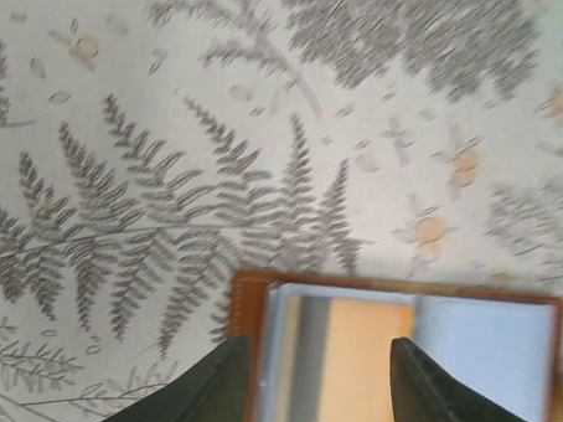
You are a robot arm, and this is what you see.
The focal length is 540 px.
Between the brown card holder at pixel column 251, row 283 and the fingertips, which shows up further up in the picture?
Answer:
the brown card holder at pixel column 251, row 283
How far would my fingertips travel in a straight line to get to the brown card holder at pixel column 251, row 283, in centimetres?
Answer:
about 7.7cm
